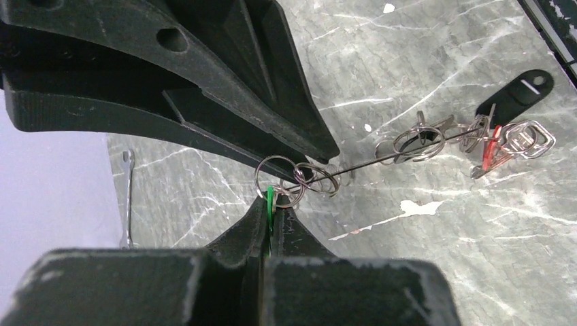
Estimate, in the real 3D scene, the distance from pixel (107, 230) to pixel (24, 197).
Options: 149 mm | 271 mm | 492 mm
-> 149 mm
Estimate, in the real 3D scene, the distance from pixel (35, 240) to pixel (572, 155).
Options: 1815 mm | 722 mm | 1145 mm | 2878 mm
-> 722 mm
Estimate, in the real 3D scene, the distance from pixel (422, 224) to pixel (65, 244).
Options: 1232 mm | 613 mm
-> 613 mm
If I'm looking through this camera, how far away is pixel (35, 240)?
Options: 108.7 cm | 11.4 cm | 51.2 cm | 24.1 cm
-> 51.2 cm
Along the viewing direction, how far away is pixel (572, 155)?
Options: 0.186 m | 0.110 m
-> 0.186 m
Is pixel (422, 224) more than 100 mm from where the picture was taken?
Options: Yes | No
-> Yes
